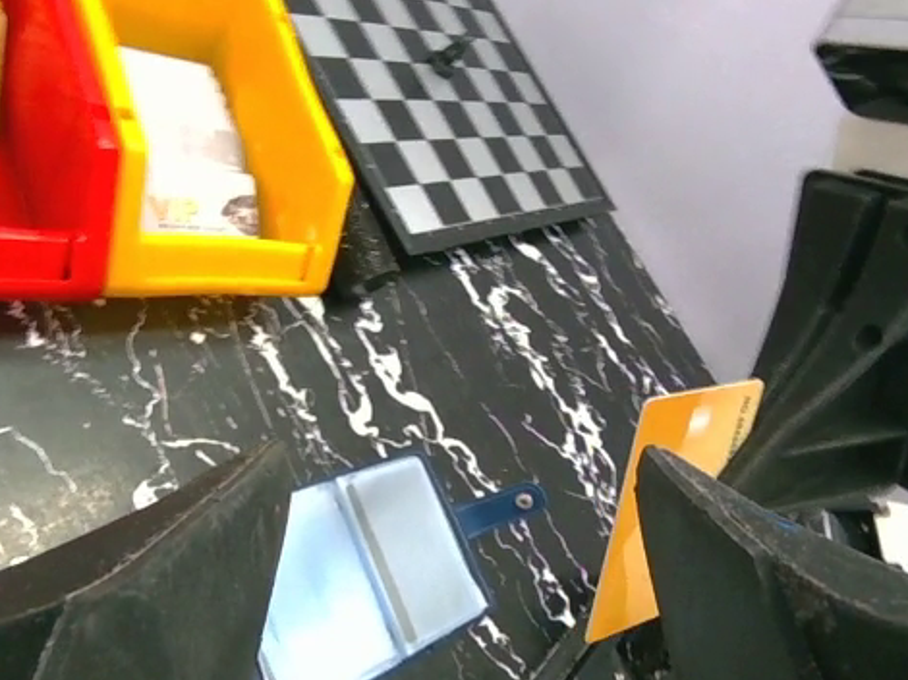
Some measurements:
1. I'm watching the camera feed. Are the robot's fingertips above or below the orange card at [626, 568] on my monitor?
Above
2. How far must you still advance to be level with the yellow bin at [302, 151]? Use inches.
10.5 in
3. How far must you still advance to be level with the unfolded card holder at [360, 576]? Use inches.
3.1 in
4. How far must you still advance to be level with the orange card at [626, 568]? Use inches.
0.8 in
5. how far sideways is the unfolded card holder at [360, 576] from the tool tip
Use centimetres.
Left by 5.3 cm
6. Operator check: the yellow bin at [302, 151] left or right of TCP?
Left
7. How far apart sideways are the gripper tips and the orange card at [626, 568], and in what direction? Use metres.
Right by 0.050 m
